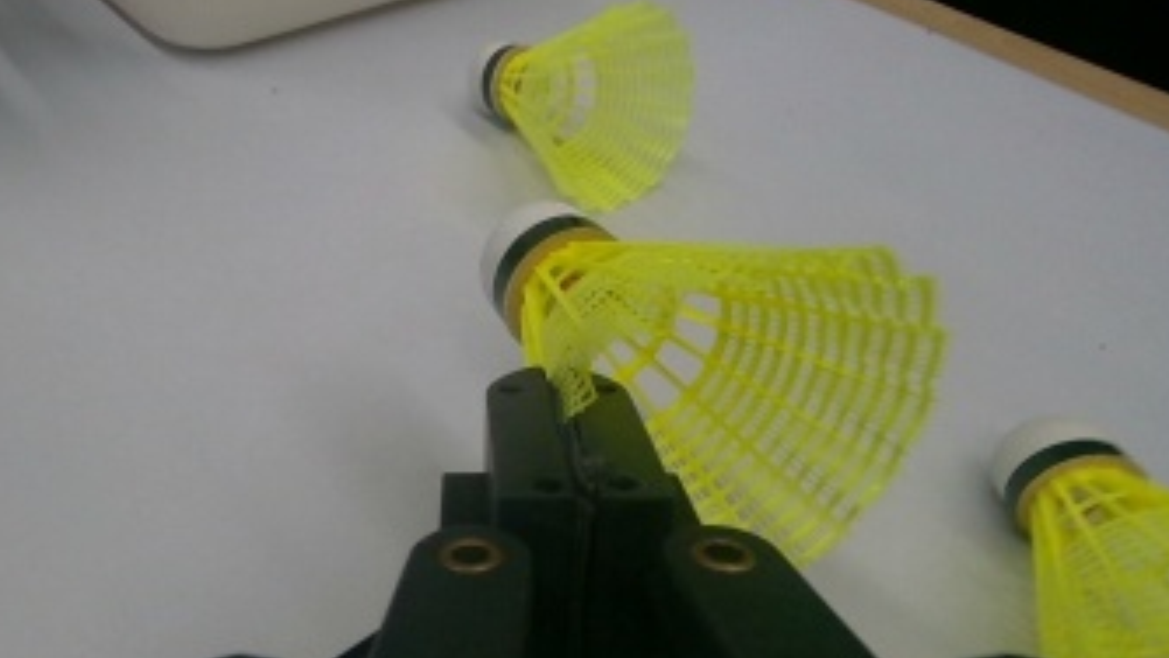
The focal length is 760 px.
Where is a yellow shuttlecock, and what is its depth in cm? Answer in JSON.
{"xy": [593, 145], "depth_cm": 26.9}
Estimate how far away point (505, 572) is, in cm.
7.1
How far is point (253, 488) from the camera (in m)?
0.179
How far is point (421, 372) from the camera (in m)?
0.207
